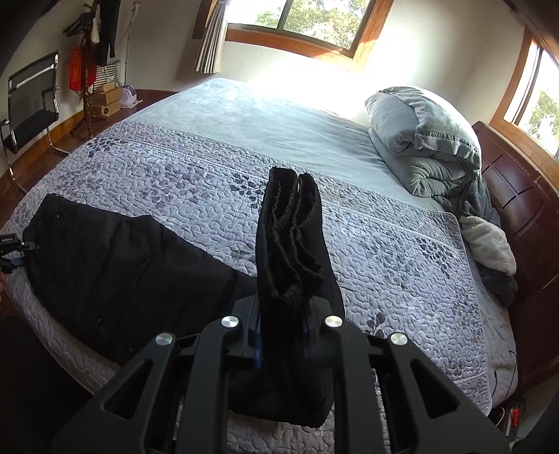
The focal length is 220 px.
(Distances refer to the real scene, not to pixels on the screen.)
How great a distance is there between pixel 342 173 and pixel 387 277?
44.4 centimetres

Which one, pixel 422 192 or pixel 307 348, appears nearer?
pixel 307 348

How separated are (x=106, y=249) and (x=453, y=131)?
1216 millimetres

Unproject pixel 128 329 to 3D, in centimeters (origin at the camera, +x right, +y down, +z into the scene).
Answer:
(-22.4, 14.7, 23.0)

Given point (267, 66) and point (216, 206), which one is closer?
point (216, 206)

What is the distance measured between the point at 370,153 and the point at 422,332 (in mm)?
904

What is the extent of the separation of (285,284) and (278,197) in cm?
6.0

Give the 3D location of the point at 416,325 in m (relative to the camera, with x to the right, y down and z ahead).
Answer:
(0.310, 0.221, 0.381)

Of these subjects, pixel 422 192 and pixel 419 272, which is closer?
pixel 419 272

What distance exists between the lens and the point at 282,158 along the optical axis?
2.399ft

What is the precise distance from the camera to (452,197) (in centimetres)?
82.1

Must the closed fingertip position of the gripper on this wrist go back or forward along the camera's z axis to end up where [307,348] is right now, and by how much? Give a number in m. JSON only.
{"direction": "back", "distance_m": 0.063}

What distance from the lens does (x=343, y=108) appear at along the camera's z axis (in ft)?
5.602

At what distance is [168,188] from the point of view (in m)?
0.472

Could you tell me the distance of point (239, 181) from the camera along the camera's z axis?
569 mm

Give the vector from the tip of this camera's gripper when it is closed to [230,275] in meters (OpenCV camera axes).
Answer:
(-0.086, 0.041, 0.218)

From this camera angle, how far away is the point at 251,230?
0.455m

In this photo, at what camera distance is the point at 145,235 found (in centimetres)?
31.9

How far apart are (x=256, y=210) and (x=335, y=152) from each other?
0.565m

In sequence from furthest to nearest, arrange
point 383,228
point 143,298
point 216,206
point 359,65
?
point 359,65, point 383,228, point 216,206, point 143,298

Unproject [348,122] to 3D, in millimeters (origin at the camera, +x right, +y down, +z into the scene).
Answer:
(436, -689, 1226)

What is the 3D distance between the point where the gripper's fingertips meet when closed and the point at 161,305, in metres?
0.250

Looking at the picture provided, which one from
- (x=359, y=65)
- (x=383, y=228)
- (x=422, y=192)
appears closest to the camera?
(x=383, y=228)

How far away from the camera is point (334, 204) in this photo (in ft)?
2.015

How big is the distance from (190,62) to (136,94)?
2.771 ft

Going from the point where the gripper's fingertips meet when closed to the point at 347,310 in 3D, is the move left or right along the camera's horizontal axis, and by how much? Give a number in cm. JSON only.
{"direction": "right", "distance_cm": 12.7}

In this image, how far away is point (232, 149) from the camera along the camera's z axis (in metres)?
0.682
